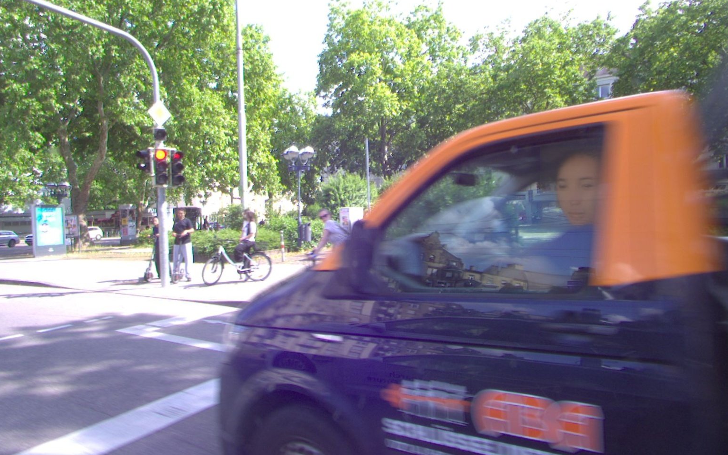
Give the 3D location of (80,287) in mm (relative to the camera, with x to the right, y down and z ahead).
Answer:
(-7129, 1437, 11339)

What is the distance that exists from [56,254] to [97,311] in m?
16.5

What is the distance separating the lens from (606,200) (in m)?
1.68

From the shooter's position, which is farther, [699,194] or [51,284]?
[51,284]

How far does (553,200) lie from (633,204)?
0.37 meters

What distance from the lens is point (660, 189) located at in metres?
1.54

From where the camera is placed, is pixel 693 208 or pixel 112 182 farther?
pixel 112 182

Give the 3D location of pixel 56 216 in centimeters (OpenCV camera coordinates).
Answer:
(-1482, -51, 2162)

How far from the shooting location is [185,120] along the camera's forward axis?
28.7 m

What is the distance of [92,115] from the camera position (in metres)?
34.1

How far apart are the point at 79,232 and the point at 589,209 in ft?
88.1

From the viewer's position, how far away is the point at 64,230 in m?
21.9

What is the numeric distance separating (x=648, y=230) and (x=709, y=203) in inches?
6.8

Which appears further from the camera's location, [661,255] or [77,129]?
[77,129]

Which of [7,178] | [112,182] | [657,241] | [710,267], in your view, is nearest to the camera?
[710,267]

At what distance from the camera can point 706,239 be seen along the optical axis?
55.9 inches

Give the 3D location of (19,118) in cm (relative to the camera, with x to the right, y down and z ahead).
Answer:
(-1471, -448, 1898)

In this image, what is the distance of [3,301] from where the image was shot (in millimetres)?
9394

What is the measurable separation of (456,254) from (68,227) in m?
27.5

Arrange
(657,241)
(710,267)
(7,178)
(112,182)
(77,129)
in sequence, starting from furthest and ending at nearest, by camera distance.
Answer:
(112,182)
(7,178)
(77,129)
(657,241)
(710,267)

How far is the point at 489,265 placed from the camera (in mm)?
2276

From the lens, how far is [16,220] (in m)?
69.5

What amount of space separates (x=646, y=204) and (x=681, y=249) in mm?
168
